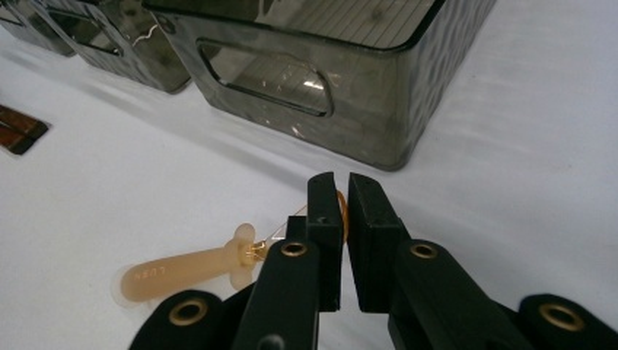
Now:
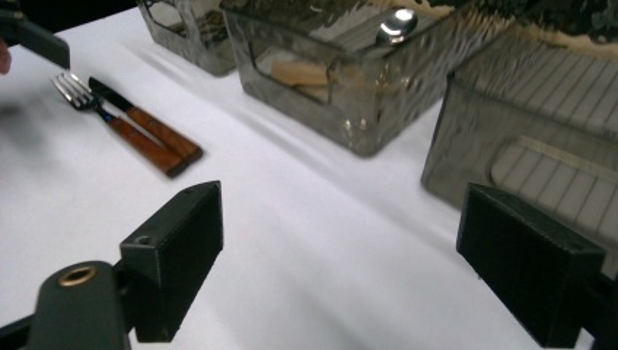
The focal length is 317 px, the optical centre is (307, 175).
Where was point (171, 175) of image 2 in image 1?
[20, 152]
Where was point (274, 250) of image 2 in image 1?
[92, 185]
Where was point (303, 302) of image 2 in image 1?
[106, 216]
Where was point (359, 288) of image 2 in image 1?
[147, 194]
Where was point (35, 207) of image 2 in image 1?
out of view
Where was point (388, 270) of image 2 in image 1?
[171, 176]
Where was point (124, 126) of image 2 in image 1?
out of view
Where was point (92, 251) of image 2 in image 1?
out of view
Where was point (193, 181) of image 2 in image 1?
[38, 151]
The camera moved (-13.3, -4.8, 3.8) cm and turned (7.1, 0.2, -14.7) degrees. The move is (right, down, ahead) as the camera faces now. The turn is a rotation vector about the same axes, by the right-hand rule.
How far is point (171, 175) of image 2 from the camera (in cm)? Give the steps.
Same point in image 1: (20, 152)
Lens distortion: small
Corrected for the turn = (20, 152) rotated by (-7.1, -0.2, 14.7) degrees = (33, 120)
Disparity in x = 33 - 171 = -138 px
Pixels from centre = 33 - 307 = -274 px
Depth = (focal length * move right - pixels from centre * move ahead) / disparity = (317 * (-13.3) - (-274) * 3.8) / (-138) = (-4216.1 - (-1041.2)) / (-138) = -3174.9 / (-138) = 23.0 cm
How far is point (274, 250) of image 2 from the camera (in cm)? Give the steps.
Same point in image 1: (92, 185)
Lens distortion: small
Corrected for the turn = (92, 185) rotated by (-7.1, -0.2, 14.7) degrees = (90, 169)
Disparity in x = 90 - 274 = -184 px
Pixels from centre = 90 - 307 = -217 px
Depth = (focal length * move right - pixels from centre * move ahead) / disparity = (317 * (-13.3) - (-217) * 3.8) / (-184) = (-4216.1 - (-824.6)) / (-184) = -3391.5 / (-184) = 18.4 cm
